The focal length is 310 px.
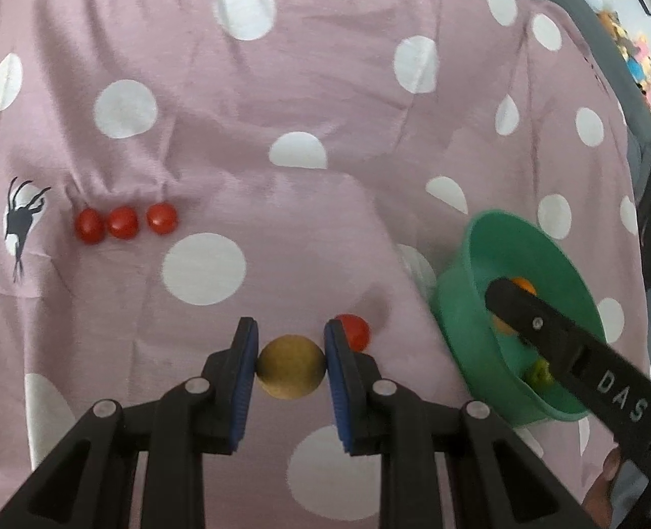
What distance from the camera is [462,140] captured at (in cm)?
38.2

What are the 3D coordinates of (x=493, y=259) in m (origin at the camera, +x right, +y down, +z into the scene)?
(0.182, -0.004, 0.299)

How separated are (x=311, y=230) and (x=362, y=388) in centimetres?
21.0

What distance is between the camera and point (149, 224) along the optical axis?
0.759ft

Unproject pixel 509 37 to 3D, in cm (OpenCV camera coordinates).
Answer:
(25.8, -29.4, 27.7)

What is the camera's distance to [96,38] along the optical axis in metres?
0.18

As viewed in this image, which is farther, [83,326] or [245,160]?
[245,160]

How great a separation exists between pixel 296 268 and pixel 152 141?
17.9 centimetres

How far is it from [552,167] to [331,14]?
1.275 ft

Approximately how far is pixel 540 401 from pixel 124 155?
372mm

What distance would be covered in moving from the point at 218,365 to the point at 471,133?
0.43m

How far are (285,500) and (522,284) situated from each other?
0.28m

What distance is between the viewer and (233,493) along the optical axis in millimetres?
141

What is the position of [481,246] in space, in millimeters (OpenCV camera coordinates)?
(156, -17, 282)

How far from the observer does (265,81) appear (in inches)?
10.55

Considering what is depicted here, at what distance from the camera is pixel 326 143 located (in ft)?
1.10

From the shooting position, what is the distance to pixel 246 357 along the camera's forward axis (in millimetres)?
93

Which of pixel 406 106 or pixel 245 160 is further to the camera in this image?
pixel 406 106

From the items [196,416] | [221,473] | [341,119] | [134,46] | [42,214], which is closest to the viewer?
[196,416]

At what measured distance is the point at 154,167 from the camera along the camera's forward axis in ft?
0.76

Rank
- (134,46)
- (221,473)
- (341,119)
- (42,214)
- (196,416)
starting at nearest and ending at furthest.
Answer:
(196,416) < (221,473) < (42,214) < (134,46) < (341,119)

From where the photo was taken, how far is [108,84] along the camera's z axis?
0.688ft
